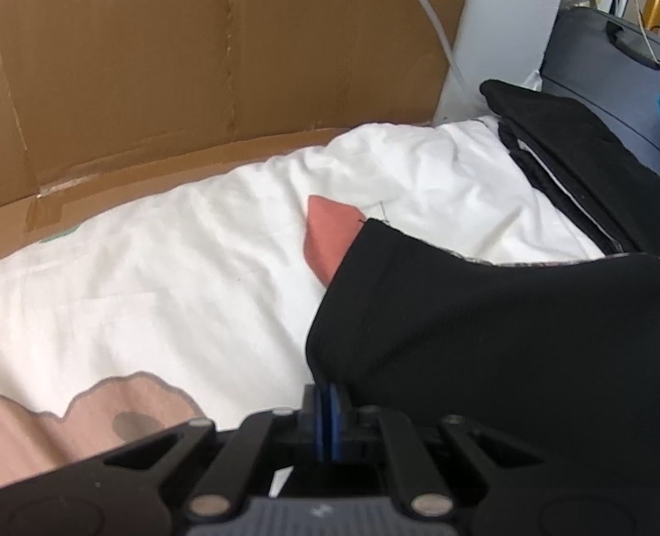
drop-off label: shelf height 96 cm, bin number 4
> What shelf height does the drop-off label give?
The label gives a shelf height of 96 cm.
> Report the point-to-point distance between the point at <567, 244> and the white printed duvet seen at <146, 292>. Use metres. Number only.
0.311
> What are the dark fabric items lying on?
They are lying on a white, printed piece of soft fabric that looks like bedding.
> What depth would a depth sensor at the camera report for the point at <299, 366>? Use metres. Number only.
0.182
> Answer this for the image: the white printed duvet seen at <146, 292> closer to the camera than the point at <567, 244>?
Yes.
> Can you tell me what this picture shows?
A black gripper is at a piece of black fabric on a white printed cloth, with another dark folded fabric item to the right and brown cardboard behind.
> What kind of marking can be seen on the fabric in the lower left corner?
There is a pinkish-tan printed shape with a wavy, darker outline and a brownish spot.
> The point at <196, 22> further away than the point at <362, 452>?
Yes.
